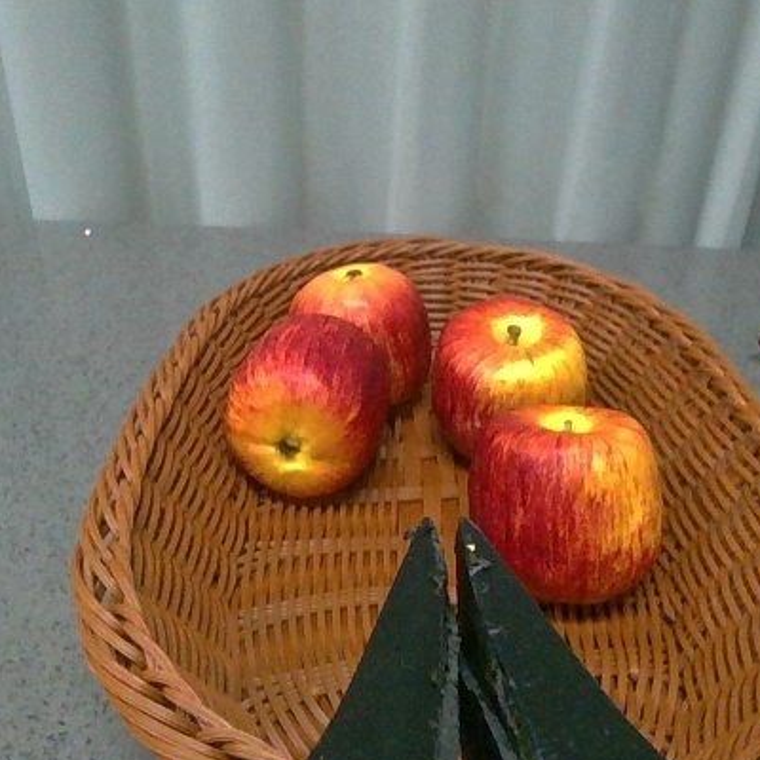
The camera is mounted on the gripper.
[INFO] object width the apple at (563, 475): 2.5 inches
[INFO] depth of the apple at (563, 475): 9.4 inches
